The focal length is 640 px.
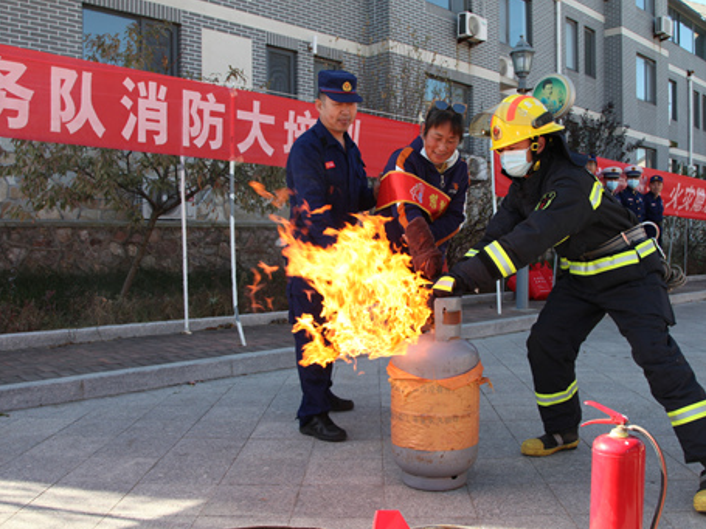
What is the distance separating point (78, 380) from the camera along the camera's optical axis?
218 inches

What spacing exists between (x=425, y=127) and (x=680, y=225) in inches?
672

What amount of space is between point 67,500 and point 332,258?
193 centimetres

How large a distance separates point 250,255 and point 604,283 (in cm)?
929

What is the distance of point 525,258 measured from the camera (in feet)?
10.3

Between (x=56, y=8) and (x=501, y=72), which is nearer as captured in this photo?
(x=56, y=8)

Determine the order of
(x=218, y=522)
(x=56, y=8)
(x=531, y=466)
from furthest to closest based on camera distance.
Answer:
(x=56, y=8)
(x=531, y=466)
(x=218, y=522)

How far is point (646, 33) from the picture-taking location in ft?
79.4

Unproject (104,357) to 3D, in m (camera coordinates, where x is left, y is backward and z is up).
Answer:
(2.49, -6.54, -0.94)

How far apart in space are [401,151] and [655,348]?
81.0 inches

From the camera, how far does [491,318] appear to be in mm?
9450

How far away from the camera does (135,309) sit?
8249 mm

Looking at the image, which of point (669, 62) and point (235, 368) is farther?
point (669, 62)

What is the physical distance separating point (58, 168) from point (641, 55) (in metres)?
22.6

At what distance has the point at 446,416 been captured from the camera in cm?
329

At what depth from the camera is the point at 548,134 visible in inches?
136

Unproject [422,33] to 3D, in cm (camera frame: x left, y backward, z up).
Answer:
(-169, -1529, 558)

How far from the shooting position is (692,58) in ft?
93.8

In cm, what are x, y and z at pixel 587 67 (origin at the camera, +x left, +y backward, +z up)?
(-841, -2240, 707)

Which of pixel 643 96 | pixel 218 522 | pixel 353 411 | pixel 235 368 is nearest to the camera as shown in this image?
pixel 218 522

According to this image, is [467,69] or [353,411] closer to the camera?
[353,411]

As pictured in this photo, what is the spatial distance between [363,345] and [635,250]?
1585mm

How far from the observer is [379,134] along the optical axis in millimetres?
9565
